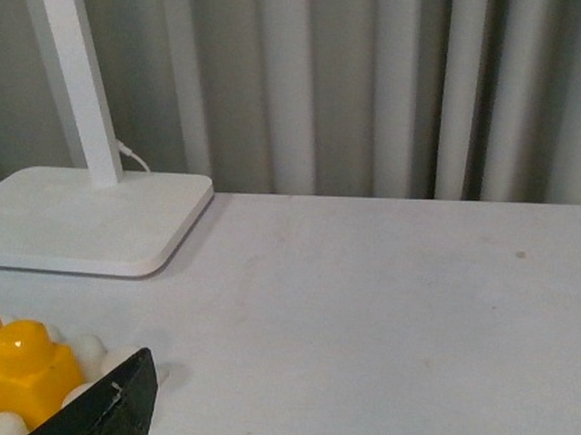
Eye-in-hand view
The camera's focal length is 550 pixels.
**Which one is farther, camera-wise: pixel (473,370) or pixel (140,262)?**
pixel (140,262)

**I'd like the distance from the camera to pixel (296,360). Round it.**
approx. 34 centimeters

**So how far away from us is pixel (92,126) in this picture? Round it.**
approx. 51 centimeters

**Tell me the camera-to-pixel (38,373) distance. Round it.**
approx. 27 centimeters

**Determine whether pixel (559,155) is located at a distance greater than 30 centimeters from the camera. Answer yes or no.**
yes

